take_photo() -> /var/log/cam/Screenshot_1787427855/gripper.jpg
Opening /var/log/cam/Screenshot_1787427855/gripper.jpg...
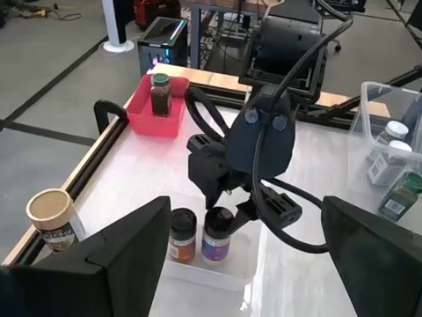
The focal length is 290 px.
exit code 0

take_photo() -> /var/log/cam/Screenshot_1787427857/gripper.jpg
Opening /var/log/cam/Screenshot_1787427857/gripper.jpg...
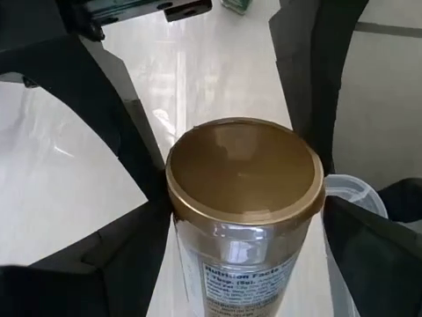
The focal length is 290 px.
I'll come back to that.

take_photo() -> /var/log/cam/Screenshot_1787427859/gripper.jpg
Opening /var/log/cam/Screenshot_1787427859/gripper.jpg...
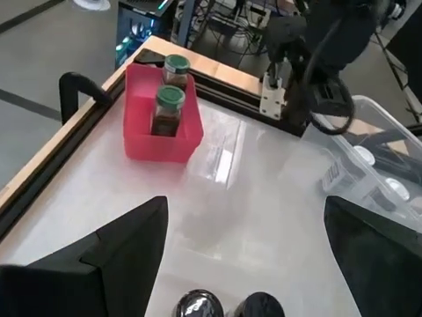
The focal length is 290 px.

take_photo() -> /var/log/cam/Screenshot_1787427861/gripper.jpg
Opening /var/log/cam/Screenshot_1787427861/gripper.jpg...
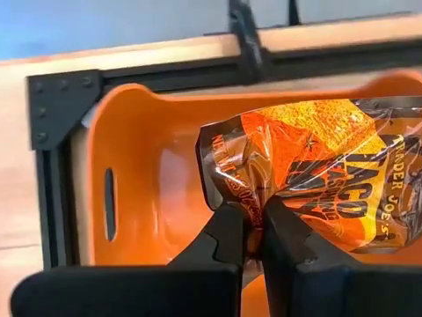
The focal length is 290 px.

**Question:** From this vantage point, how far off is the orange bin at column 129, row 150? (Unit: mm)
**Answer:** Approximately 208 mm.

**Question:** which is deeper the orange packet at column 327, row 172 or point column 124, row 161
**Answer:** I'd go with point column 124, row 161.

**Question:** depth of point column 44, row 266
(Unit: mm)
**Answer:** Depth: 236 mm.

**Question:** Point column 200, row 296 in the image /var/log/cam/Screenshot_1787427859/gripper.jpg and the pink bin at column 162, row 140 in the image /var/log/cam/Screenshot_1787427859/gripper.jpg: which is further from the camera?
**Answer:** Looks like the pink bin at column 162, row 140 in the image /var/log/cam/Screenshot_1787427859/gripper.jpg.

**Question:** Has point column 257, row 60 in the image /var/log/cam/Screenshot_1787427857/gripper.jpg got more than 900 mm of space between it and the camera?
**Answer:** No.

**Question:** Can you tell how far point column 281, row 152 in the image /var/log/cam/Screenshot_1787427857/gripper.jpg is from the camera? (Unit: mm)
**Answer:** I'd estimate 110 mm.

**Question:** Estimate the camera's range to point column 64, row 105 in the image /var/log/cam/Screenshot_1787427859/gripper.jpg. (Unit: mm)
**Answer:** It's about 560 mm away.

